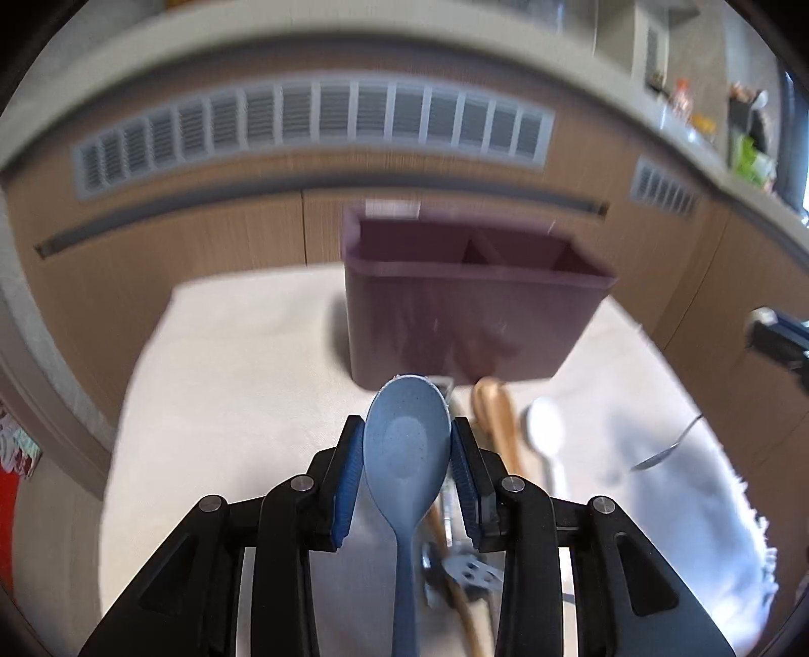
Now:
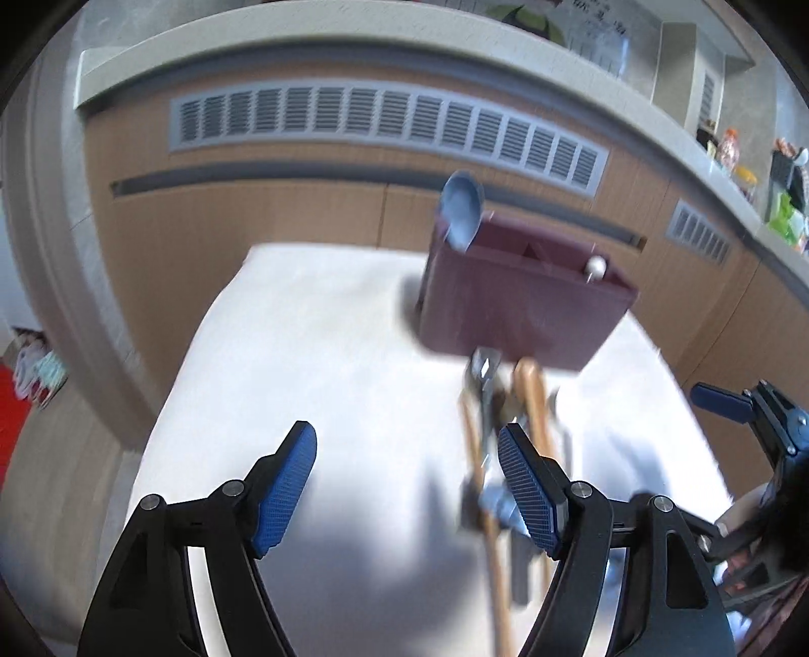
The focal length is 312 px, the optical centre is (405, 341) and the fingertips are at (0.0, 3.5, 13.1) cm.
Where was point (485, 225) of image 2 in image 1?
[411, 223]
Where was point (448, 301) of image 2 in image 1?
[378, 329]
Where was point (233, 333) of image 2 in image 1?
[155, 398]
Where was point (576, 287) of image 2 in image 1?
[537, 286]
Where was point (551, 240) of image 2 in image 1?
[498, 228]
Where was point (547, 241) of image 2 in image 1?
[494, 230]
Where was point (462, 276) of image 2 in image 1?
[389, 300]
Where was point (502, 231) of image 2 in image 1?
[436, 231]
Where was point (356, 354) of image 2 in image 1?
[284, 407]
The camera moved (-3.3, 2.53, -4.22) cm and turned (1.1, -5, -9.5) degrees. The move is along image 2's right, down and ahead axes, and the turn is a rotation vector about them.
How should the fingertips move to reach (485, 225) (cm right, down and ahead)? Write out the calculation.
In image 1: (411, 223)
Lens distortion: too large to triangulate
Estimated depth ≈ 24.8 cm
Right of the camera ≈ 6.8 cm
Down from the camera ≈ -10.0 cm
From the fingertips = (right, down, depth) - fingertips = (6.8, -10.0, 24.8) - (0.0, 3.5, 13.1) = (6.8, -13.5, 11.7) cm
If I closed now, would that point be between the fingertips? no
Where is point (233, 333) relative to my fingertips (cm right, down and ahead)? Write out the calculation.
In image 1: (155, 398)
Lens distortion: too large to triangulate
Estimated depth ≈ 24.2 cm
Right of the camera ≈ -15.0 cm
Down from the camera ≈ -0.7 cm
From the fingertips = (right, down, depth) - fingertips = (-15.0, -0.7, 24.2) - (0.0, 3.5, 13.1) = (-15.0, -4.2, 11.1) cm
If I closed now, would that point be between the fingertips? no
